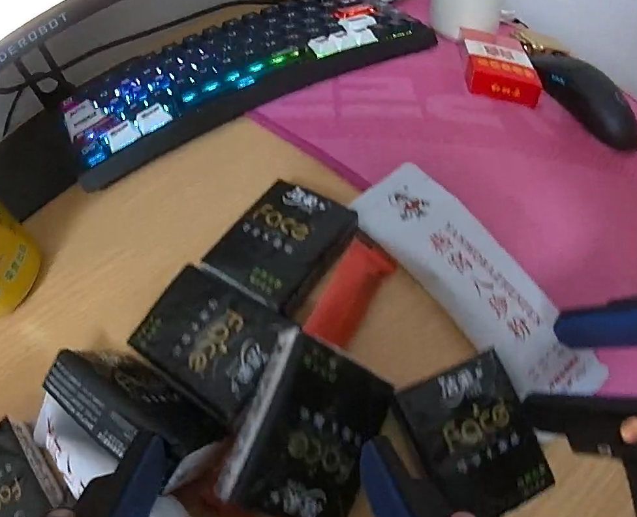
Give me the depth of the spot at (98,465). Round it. 11cm.
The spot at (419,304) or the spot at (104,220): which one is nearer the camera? The spot at (419,304).
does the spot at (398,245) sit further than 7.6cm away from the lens Yes.
